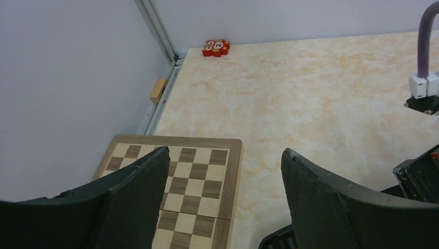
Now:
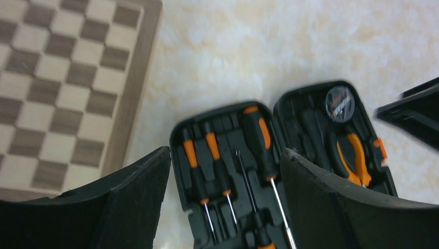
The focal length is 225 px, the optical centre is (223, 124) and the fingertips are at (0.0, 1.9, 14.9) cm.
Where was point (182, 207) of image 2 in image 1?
out of view
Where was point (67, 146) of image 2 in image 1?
out of view
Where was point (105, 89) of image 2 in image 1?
[206, 214]
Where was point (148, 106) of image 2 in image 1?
[239, 224]
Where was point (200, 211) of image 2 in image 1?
out of view
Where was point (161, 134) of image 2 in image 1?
out of view
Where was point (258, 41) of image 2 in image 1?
[327, 151]
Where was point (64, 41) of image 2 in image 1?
[181, 182]
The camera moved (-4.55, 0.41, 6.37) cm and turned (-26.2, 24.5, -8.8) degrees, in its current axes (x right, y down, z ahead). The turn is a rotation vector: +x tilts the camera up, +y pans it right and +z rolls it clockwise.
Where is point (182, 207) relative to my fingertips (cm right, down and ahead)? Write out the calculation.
Match in image 1: out of view, so can't triangulate
Depth ~ 25.9 cm
Right of the camera = (x - centre x) * depth / focal length = (182 - 223) * 25.9 / 225 = -4.7 cm
Down from the camera = (y - centre y) * depth / focal length = (207 - 124) * 25.9 / 225 = 9.6 cm
From the fingertips = (right, down, depth) - fingertips = (-4.7, 9.6, 25.9) - (0.0, 1.9, 14.9) = (-4.7, 7.7, 11.0) cm
If I closed now, would that point be between the fingertips? no
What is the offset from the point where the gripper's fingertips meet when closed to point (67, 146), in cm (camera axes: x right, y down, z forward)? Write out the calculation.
Match in image 1: out of view, so can't triangulate
Depth ~ 24.7 cm
Right of the camera ~ -17.4 cm
Down from the camera ~ 2.4 cm
From the fingertips = (right, down, depth) - fingertips = (-17.4, 2.4, 24.7) - (0.0, 1.9, 14.9) = (-17.4, 0.5, 9.8) cm
If I closed now, would that point be between the fingertips? no
